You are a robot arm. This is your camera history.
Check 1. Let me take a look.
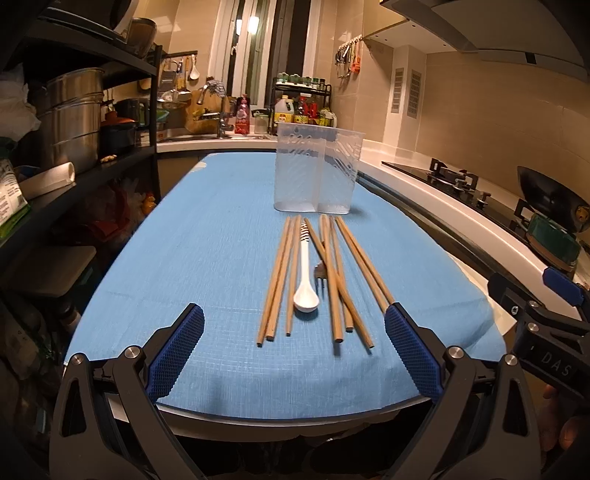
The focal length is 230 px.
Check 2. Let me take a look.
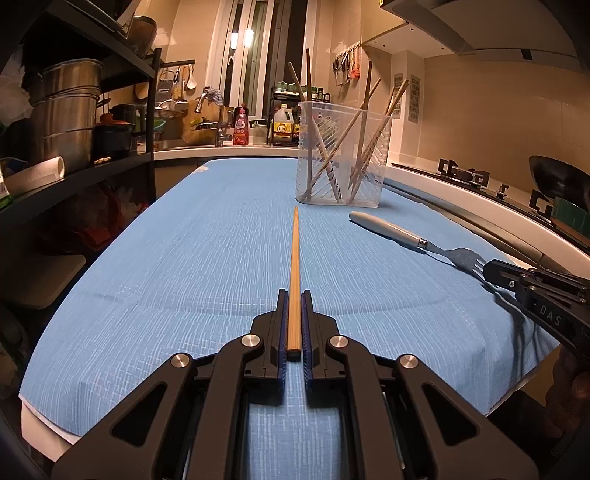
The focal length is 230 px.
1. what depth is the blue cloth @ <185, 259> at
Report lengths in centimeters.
16.8
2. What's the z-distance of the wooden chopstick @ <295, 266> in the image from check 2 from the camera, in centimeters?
16.4
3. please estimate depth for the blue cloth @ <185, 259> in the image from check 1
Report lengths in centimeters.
24.8
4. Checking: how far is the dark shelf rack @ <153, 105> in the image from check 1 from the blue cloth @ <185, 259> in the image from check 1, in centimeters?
93.1
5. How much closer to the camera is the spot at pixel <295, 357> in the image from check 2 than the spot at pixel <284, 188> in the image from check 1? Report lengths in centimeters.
29.1
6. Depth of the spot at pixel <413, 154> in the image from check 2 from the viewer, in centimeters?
112.9
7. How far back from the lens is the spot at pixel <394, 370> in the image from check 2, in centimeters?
6.3
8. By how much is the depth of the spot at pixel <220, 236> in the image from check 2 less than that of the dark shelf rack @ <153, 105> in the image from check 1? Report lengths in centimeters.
51.8
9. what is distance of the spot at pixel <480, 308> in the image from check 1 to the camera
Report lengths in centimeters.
20.4
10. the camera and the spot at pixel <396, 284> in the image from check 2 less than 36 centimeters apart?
yes
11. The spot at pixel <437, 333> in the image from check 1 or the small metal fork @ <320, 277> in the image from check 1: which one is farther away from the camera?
small metal fork @ <320, 277> in the image from check 1
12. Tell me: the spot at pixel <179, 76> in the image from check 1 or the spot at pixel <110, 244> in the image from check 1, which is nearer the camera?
spot at pixel <110, 244> in the image from check 1
